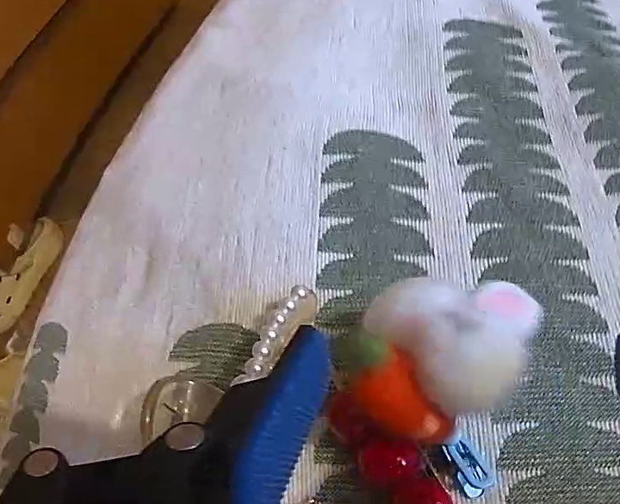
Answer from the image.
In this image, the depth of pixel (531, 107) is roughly 9.3 inches.
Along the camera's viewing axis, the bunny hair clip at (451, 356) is 5.2 inches out.
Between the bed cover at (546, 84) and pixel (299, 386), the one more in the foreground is pixel (299, 386).
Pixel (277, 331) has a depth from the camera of 7.4 inches.
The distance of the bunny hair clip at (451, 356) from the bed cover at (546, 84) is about 6.9 inches.
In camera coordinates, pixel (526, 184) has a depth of 8.4 inches.
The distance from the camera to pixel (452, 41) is 10.7 inches.
